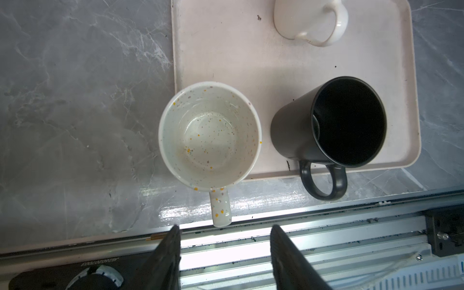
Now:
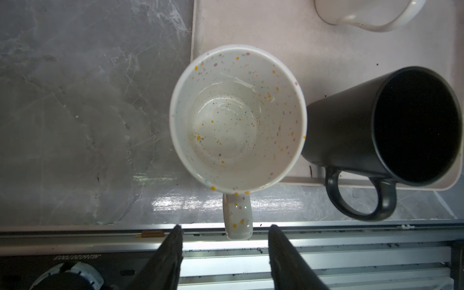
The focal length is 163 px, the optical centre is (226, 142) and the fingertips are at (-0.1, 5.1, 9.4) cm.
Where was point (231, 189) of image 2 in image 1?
[209, 188]
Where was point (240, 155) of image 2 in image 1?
[225, 160]
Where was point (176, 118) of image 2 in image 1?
[164, 141]
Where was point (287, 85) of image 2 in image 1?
[244, 105]
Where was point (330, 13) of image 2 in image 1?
[288, 31]
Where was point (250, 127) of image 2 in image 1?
[230, 135]
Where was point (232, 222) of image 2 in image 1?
[215, 213]
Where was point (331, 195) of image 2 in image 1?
[305, 184]
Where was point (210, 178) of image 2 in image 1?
[194, 182]
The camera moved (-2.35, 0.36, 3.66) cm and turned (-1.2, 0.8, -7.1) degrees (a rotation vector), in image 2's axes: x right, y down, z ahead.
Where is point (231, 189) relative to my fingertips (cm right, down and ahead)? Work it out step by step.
Match in image 1: (209, 188)
Lens distortion: small
Without the rotation = (209, 188) rotated by (1.2, -0.8, 7.1) degrees = (201, 182)
Parallax in x = 201 - 231 = -30 px
Pixels from centre = 201 - 226 = -25 px
Depth = (focal length * move right - pixels from centre * move ahead) / parallax = (163 * (-2.35) - (-25) * 3.66) / (-30) = (-383.05 - (-91.5)) / (-30) = -291.55 / (-30) = 9.7 cm
Right of the camera ≈ 0.3 cm
Down from the camera ≈ 2.6 cm
From the fingertips = (right, down, depth) - fingertips = (0.3, 2.6, 9.7) - (-0.1, 5.1, 9.4) = (0.4, -2.5, 0.3) cm
Between the fingers? no
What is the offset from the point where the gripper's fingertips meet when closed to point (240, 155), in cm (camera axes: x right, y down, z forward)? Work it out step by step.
Match in image 1: (225, 160)
Lens distortion: small
Without the rotation = (225, 160) rotated by (1.2, -0.8, 7.1) degrees = (221, 156)
Parallax in x = 221 - 240 = -19 px
Pixels from centre = 221 - 226 = -5 px
Depth = (focal length * move right - pixels from centre * move ahead) / parallax = (163 * (-2.35) - (-5) * 3.66) / (-19) = (-383.05 - (-18.3)) / (-19) = -364.75 / (-19) = 19.2 cm
Right of the camera = (x - centre x) * depth / focal length = (240 - 226) * 19.2 / 163 = 1.6 cm
Down from the camera = (y - centre y) * depth / focal length = (155 - 142) * 19.2 / 163 = 1.5 cm
From the fingertips = (right, down, depth) - fingertips = (1.6, 1.5, 19.2) - (-0.1, 5.1, 9.4) = (1.7, -3.6, 9.8) cm
Between the fingers? no
